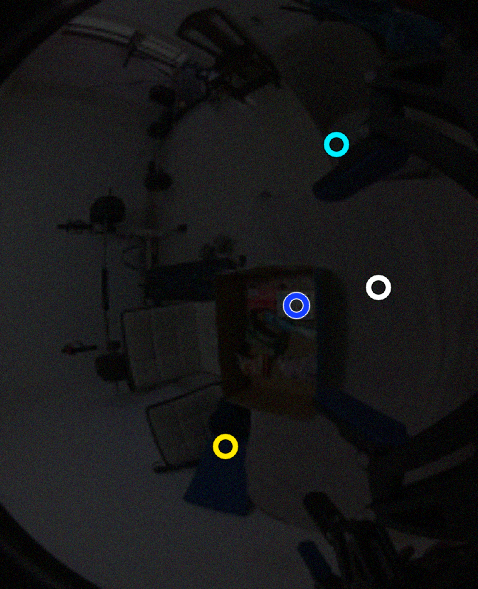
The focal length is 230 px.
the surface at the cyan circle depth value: 26.6 in
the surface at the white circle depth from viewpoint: 16.3 in
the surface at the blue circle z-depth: 18.6 in
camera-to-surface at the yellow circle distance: 36.2 in
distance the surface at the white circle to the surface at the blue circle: 7.2 in
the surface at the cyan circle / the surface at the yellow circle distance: 55.4 in
